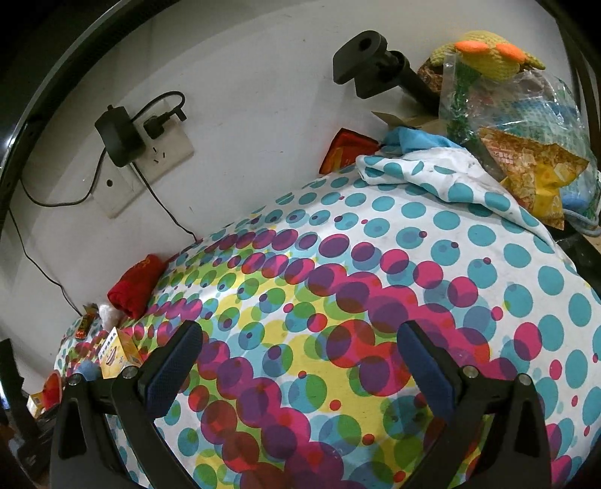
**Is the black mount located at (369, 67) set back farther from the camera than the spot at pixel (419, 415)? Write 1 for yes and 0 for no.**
1

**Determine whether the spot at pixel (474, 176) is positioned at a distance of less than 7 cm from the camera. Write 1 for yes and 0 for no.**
0

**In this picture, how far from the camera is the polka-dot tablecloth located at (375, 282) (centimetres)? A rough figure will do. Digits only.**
16

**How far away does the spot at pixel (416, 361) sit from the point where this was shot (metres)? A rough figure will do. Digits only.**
0.08

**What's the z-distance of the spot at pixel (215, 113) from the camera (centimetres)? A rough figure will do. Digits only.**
23

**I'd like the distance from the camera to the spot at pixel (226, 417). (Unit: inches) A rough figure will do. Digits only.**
5

